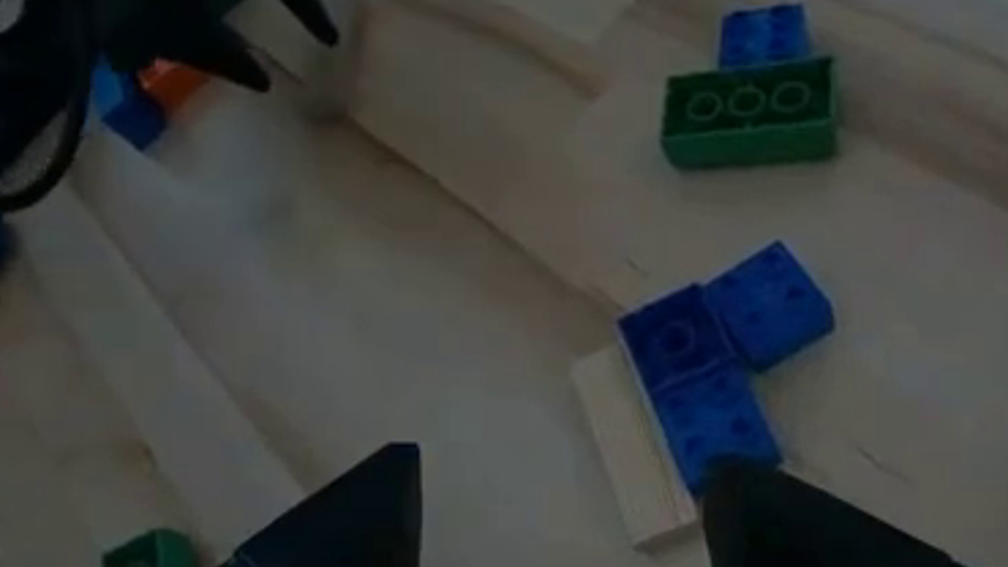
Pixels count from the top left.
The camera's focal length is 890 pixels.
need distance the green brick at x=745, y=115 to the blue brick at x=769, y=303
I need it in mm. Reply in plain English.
The green brick at x=745, y=115 and the blue brick at x=769, y=303 are 79 millimeters apart.
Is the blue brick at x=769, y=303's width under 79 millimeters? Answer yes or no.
Yes
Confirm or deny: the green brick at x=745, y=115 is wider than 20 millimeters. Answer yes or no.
Yes
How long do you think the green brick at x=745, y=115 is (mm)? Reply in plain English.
At its longest, the green brick at x=745, y=115 measures roughly 65 millimeters.
